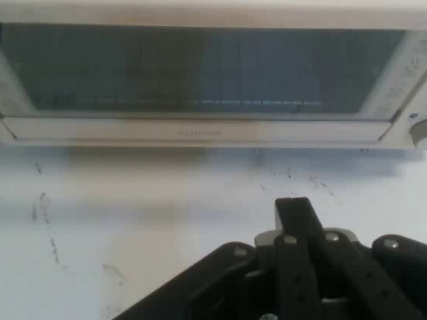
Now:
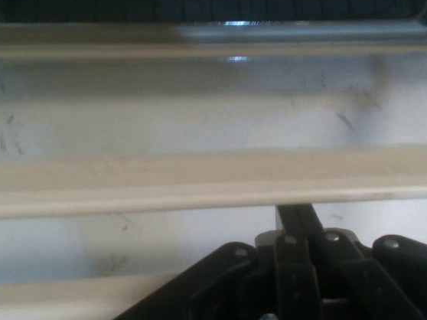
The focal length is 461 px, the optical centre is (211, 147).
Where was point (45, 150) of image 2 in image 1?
[66, 220]
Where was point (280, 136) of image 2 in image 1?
[252, 215]
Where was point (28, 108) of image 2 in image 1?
[57, 187]
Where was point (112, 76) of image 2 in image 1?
[123, 164]
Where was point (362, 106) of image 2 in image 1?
[320, 194]
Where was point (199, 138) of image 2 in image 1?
[187, 214]
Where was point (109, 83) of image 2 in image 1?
[120, 169]
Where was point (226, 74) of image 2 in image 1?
[211, 165]
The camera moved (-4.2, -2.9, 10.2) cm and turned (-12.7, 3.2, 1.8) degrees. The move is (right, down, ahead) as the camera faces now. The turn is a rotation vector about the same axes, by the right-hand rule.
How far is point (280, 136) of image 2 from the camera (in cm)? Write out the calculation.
Same point in image 1: (252, 215)
Lens distortion: small
Without the rotation = (252, 215) rotated by (12.7, -3.2, -1.8) degrees = (226, 111)
Parallax in x = 226 − 280 = -54 px
Pixels from centre = 226 − 211 = 15 px
Depth = (focal length × move right − pixels from centre × move ahead) / parallax = (461 × (-4.2) − 15 × 10.2) / (-54) = (-1936.2 − 153) / (-54) = -2089.2 / (-54) = 38.7 cm
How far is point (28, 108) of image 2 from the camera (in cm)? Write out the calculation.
Same point in image 1: (57, 187)
Lens distortion: small
Without the rotation = (57, 187) rotated by (12.7, -3.2, -1.8) degrees = (27, 89)
Parallax in y = 89 − 108 = -19 px
Pixels from centre = 89 − 147 = -58 px
Depth = (focal length × move down − pixels from centre × move ahead) / parallax = (461 × (-2.9) − (-58) × 10.2) / (-19) = (-1336.9 − (-591.6)) / (-19) = -745.3 / (-19) = 39.2 cm
